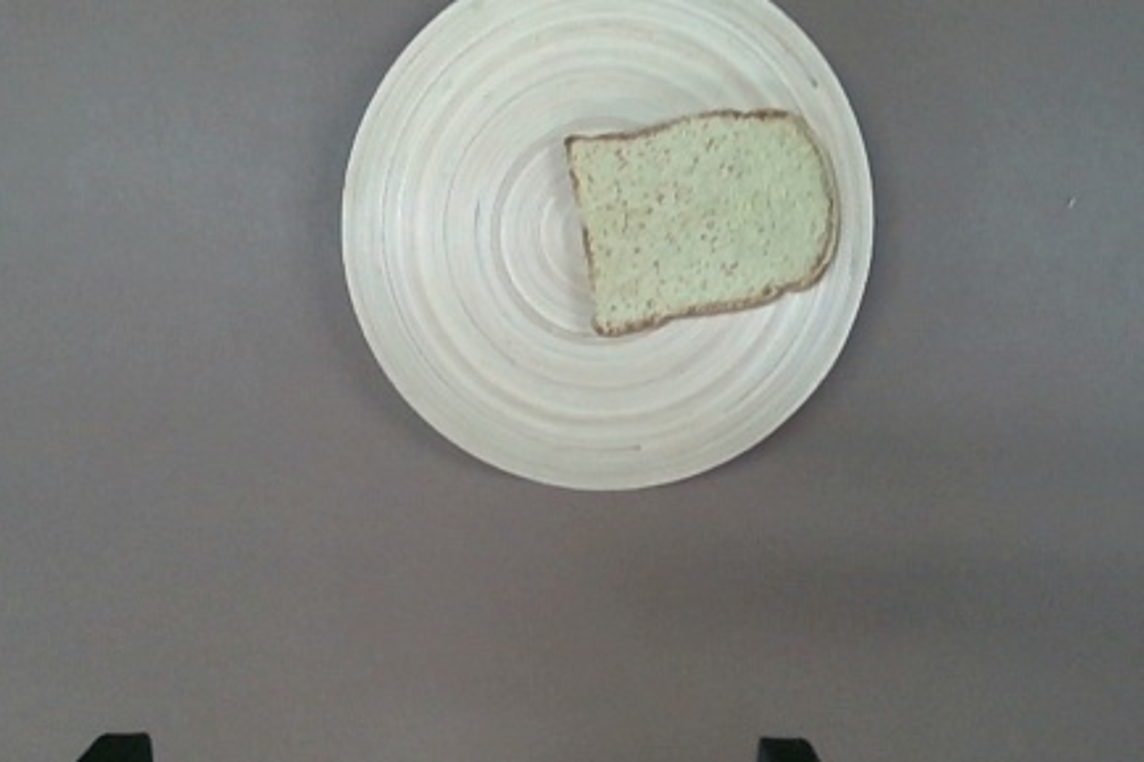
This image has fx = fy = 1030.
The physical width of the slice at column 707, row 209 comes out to 14 cm.
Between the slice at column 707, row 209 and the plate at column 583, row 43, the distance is 12 cm.
